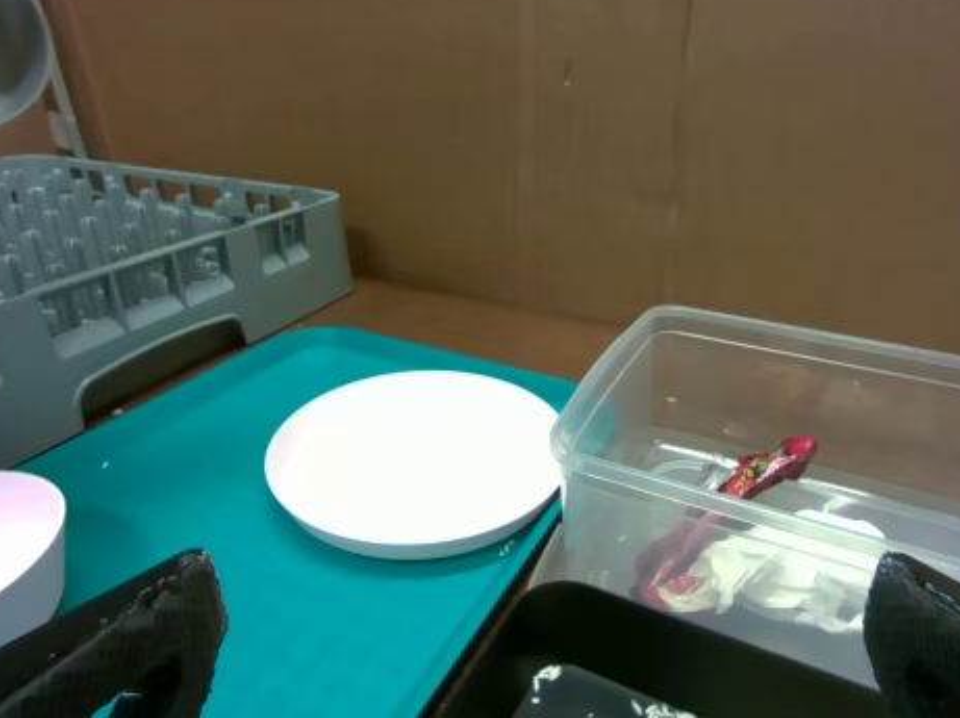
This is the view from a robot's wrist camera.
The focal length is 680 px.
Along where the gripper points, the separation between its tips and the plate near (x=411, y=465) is two hundred eighty millimetres.
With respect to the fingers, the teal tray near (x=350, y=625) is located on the left.
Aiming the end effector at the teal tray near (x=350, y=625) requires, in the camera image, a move down.
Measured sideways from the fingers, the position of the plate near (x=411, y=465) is eighty-four millimetres to the left.
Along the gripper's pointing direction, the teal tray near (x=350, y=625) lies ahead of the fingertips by one hundred fifty-nine millimetres.
